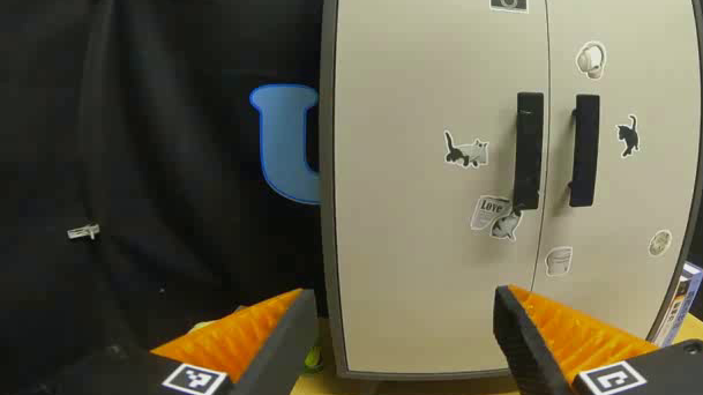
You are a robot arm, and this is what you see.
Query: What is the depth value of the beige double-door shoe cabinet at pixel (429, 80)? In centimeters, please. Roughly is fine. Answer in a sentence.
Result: It's roughly 39 cm from the lens.
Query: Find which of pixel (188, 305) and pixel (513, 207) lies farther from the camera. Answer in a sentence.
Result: The more distant is pixel (188, 305).
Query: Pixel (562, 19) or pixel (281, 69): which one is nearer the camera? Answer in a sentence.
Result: The closer one is pixel (562, 19).
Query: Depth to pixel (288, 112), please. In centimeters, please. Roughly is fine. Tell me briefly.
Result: Roughly 84 cm.
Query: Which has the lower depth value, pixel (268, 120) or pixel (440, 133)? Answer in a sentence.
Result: It's pixel (440, 133).
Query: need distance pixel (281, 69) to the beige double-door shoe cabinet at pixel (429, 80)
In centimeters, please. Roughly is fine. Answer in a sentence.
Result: I'd say 53 cm.
